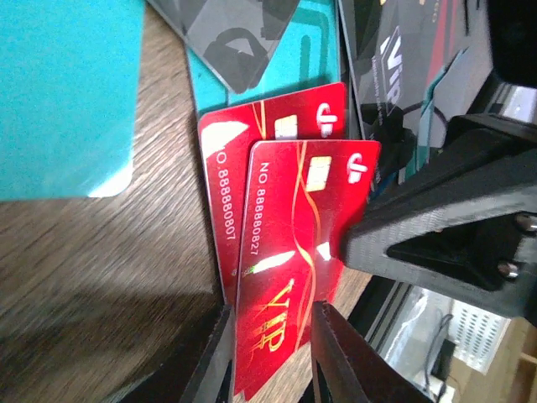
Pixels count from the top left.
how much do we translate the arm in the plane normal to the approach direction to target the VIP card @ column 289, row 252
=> right: 0.005 m / up: 0.012 m
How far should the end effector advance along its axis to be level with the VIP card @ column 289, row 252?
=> 0.019 m
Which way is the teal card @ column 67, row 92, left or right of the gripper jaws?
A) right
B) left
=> B)
